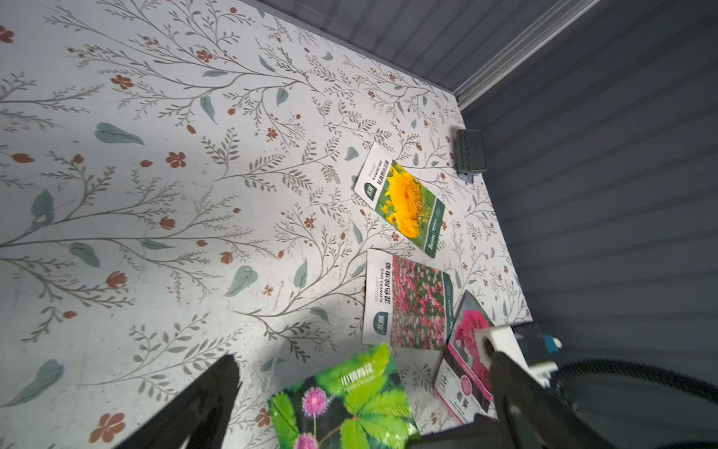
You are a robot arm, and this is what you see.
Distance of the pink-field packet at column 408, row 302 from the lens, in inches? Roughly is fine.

It's 14 inches away.

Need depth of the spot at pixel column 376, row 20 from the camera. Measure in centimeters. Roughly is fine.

The spot at pixel column 376, row 20 sits about 46 centimeters away.

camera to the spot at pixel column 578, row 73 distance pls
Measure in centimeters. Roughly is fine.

Depth: 51 centimeters.

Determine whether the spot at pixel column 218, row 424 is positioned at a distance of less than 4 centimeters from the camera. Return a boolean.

false

